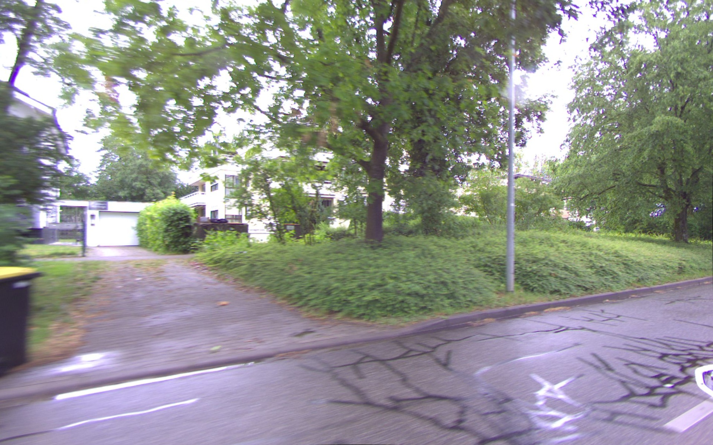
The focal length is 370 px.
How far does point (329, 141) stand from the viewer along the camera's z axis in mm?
6238

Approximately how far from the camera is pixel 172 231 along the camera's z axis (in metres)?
15.9

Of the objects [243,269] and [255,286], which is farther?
[243,269]

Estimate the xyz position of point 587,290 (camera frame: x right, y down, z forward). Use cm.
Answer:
(572, 158, 917)

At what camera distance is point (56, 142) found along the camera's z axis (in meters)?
8.26

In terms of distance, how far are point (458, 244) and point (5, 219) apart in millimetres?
9467

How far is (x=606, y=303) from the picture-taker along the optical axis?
8.28m

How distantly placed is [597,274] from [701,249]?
11317 millimetres

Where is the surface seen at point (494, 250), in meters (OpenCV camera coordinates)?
(3.63, 0.66, 9.78)

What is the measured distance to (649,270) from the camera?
11612 mm

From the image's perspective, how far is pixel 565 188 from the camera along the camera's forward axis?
22.3 m

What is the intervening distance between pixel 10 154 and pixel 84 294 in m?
2.90

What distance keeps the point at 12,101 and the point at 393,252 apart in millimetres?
8208

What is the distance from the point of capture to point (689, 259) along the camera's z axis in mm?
14515

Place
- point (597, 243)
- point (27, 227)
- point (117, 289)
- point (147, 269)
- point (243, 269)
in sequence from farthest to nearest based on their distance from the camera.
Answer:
point (597, 243)
point (147, 269)
point (243, 269)
point (117, 289)
point (27, 227)

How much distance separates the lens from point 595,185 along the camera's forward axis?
63.1ft

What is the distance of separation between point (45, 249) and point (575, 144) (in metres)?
26.4

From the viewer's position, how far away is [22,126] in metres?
6.87

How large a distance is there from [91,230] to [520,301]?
24444 mm

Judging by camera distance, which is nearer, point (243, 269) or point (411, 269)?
point (411, 269)

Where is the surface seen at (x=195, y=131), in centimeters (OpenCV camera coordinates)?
(-310, -171, 693)

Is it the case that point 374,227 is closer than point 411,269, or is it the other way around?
point 411,269

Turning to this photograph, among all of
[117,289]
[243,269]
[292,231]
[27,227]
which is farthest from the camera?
[292,231]
